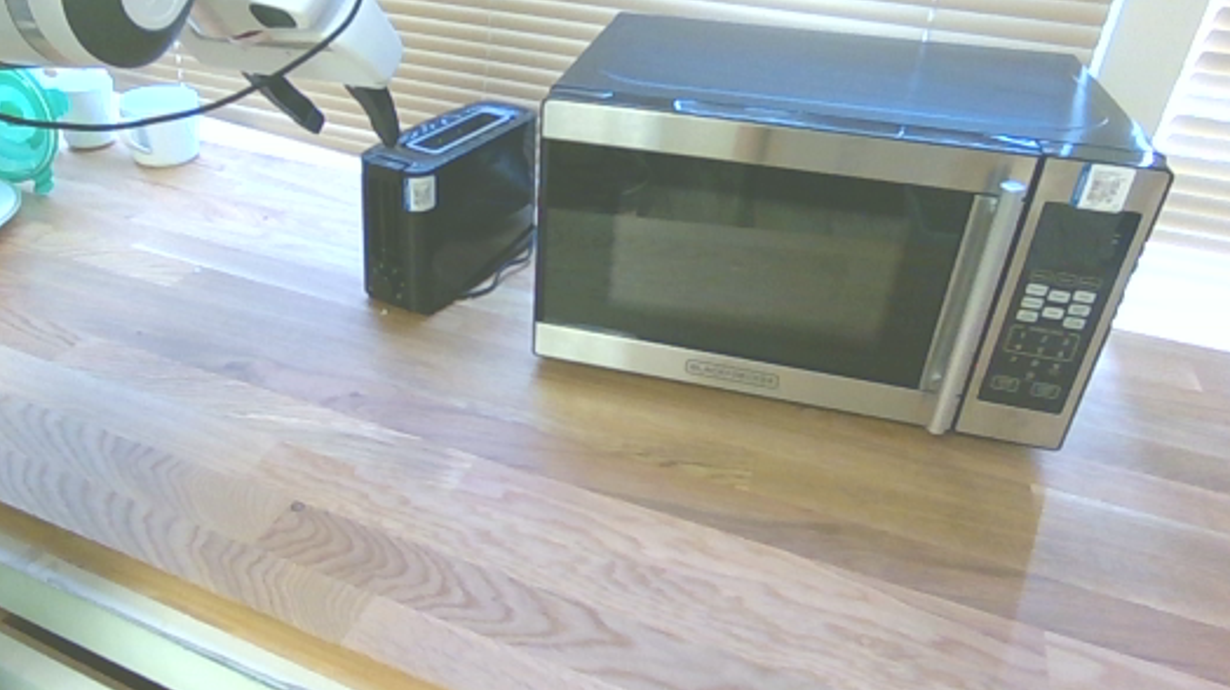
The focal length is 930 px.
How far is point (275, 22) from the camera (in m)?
0.630
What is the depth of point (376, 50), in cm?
65.8
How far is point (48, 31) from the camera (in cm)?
53.1
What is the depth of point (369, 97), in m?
0.725
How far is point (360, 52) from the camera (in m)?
0.648
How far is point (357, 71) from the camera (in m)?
0.679
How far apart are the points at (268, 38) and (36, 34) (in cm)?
18.7
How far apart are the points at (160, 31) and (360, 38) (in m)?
0.145
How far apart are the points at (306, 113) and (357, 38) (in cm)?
18.5
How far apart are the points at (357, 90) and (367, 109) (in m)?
0.025
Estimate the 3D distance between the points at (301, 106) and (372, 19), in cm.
17.8
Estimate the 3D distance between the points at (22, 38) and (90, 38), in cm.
5.5
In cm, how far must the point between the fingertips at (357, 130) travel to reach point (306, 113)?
4.7
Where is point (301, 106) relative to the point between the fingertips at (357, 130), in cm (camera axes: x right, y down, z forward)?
-4.8, -1.9, -0.8
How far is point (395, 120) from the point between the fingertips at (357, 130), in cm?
5.3
